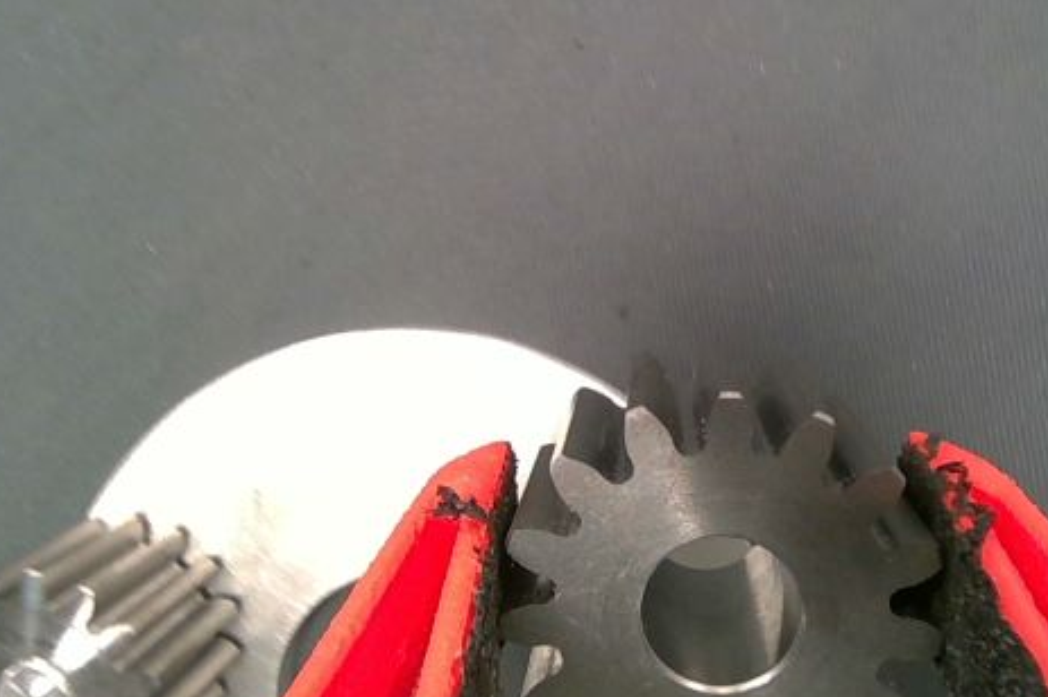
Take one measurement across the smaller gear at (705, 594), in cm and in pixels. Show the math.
Actual size ~ 4.0 cm
Opposite edges: (511, 538), (926, 658)
Size in pixels = sqrt((926 - 511)**2 + (658 - 538)**2) = 432 px
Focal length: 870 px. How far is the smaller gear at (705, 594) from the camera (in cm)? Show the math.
Depth = focal length * actual size / size in pixels = 870 * 4.0 / 432 = 8.1 cm
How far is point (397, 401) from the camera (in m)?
0.16
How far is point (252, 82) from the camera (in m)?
0.16
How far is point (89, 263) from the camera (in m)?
0.16
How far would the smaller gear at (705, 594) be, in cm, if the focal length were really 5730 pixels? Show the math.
Depth = focal length * actual size / size in pixels = 5730 * 4.0 / 432 = 53.1 cm
